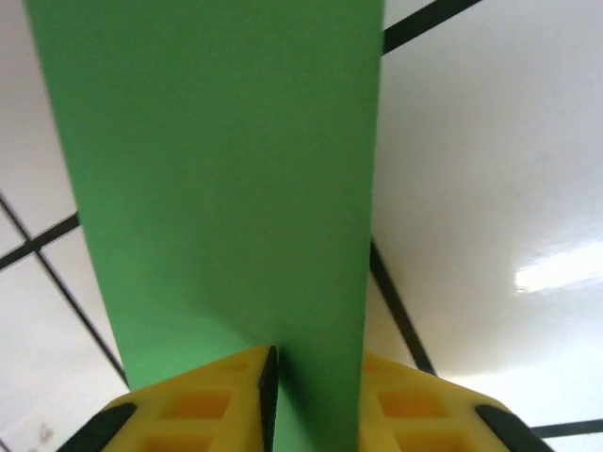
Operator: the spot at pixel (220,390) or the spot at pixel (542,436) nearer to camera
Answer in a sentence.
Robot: The spot at pixel (220,390) is nearer.
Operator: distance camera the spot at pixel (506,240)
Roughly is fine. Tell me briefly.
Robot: Somewhere near 0.08 m.
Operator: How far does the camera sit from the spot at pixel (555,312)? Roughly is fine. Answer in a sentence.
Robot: I'd say 0.08 m.
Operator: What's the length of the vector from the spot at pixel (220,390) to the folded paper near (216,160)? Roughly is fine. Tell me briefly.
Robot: Just about 0.05 m.
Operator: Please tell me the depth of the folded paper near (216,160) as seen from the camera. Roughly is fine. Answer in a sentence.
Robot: The camera is 0.08 m from the folded paper near (216,160).
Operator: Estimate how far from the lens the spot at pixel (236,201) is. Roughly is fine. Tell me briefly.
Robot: About 0.08 m from the camera.
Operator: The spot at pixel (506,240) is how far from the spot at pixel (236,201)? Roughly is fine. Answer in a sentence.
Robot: The distance is about 0.06 m.
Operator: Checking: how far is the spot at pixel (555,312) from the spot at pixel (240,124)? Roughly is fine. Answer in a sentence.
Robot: I get 0.08 m.
